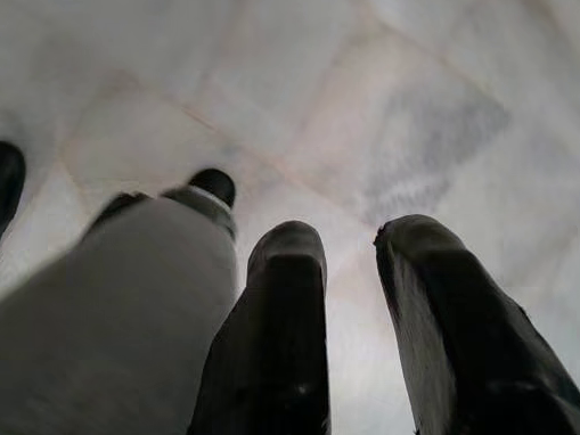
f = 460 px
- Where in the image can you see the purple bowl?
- I don't see any purple bowl in this image.
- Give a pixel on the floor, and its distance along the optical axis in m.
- (433, 60), 0.627 meters
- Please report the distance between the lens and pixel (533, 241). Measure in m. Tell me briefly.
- I'd estimate 0.692 meters.
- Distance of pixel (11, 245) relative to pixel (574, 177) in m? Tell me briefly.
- About 0.804 meters.
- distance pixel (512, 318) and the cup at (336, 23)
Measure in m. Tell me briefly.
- I'd need a view that shows the cup, and this one doesn't.
